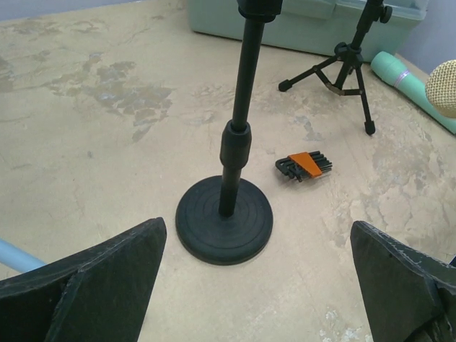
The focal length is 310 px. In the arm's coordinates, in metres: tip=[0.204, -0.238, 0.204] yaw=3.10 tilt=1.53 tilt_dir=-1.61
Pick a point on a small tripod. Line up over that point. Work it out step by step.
Small tripod: pixel (348, 54)
Spot straight below the gripper: (231, 328)
Gap right in the picture ≈ 0.137 m
Gap up in the picture ≈ 0.362 m
Picture right, in the arm's axes = (cos(yaw), sin(yaw)) = (cos(3.10), sin(3.10)) = (-0.999, 0.042)
Picture up, in the arm's axes = (-sin(yaw), cos(yaw)) = (-0.042, -0.999)
Move = gap right × picture right + gap up × picture up = 0.137 × (-0.999, 0.042) + 0.362 × (-0.042, -0.999) = (-0.152, -0.356) m
Target = tip + move = (0.204, -0.238) + (-0.152, -0.356) = (0.052, -0.594) m
Distance to move = √((-0.152)² + (-0.356)²) = 0.387 m
Lined up already (within 0.02 m)? 0.387 ≥ 0.02, so no
